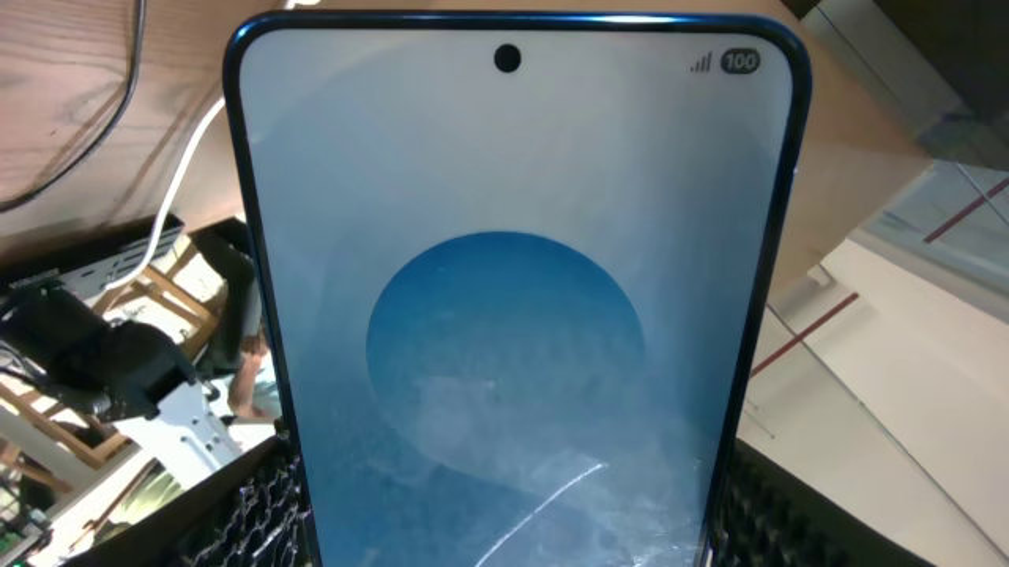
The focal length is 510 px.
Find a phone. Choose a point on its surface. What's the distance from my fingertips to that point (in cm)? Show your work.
Where the fingertips would meet: at (502, 465), depth ≈ 9.5 cm
Phone: at (516, 170), depth ≈ 7.0 cm
Ahead = object depth − fingertip depth = 7.0 − 9.5 = -2.5 cm
Right of the fingertips ≈ 0.2 cm
Down from the fingertips ≈ -4.9 cm
Straight-line distance = √(ahead² + right² + down²) = √((-2.5)² + 0.2² + (-4.9)²) = 5.5 cm
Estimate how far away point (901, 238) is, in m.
2.632
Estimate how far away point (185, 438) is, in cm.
48.9
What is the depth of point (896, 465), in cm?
265.8
